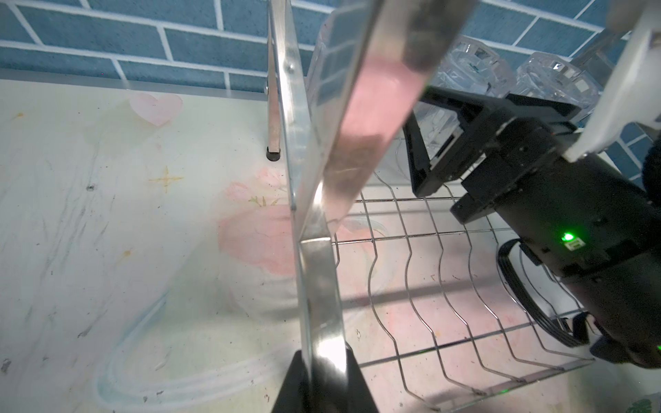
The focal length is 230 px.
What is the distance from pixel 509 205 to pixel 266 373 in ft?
0.676

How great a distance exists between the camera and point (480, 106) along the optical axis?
12.8 centimetres

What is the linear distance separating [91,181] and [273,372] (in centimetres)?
23.4

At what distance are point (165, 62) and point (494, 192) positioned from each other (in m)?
0.369

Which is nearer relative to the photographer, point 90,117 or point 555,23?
point 90,117

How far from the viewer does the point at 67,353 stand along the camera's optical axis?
0.166 meters

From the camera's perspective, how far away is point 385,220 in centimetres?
27.1

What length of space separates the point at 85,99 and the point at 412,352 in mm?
418

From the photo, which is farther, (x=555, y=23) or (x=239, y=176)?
(x=555, y=23)

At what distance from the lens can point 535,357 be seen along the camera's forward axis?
25.0 cm

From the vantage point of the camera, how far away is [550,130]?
0.121 metres

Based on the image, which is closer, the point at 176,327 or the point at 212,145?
the point at 176,327

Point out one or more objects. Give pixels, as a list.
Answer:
- dish rack (317, 279)

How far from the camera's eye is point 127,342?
176 millimetres

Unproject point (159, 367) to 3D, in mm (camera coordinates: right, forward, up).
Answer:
(-122, 175, -99)

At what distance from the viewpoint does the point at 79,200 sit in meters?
0.209

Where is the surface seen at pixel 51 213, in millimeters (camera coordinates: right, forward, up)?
(-233, 200, 11)

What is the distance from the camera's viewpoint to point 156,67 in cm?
28.8
